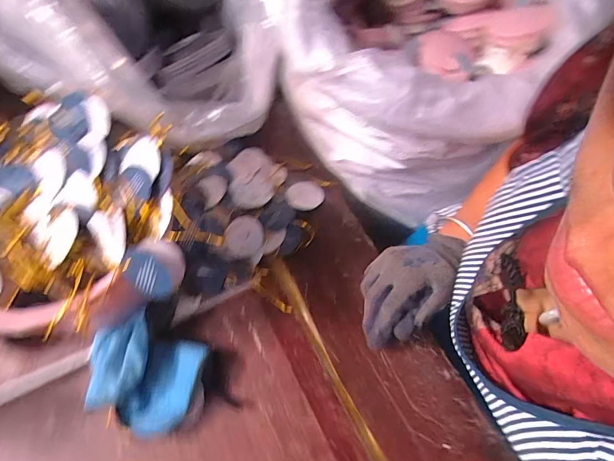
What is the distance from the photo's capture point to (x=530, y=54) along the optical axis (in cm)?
48.2

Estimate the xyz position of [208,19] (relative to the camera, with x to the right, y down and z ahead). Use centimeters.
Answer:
(-16.0, -34.2, 58.3)

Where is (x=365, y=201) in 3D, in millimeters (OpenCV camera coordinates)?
(92, -46, 563)

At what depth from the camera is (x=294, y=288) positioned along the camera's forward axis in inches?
18.24

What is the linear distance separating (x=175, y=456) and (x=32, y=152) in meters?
0.36

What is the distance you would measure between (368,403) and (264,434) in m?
0.12

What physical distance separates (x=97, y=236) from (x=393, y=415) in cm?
36.3

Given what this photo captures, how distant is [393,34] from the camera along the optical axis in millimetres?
571

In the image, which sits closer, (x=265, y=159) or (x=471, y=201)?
(x=471, y=201)

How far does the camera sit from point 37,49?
17.34 inches

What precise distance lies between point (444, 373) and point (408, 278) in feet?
0.41

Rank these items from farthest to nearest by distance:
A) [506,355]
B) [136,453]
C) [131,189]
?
[136,453], [131,189], [506,355]

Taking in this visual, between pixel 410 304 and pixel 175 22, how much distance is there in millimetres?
563

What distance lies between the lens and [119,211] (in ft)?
1.10

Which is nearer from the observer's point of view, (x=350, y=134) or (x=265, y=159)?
(x=350, y=134)

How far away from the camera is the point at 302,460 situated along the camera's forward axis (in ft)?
1.26

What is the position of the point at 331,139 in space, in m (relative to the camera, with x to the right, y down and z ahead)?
(0.035, -0.128, 0.506)

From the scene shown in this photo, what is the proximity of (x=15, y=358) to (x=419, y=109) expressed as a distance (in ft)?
1.88

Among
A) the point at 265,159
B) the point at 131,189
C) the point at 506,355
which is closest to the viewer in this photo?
the point at 506,355

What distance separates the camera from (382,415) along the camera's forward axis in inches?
15.83

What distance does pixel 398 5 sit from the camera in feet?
1.81

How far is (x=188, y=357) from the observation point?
0.41 metres
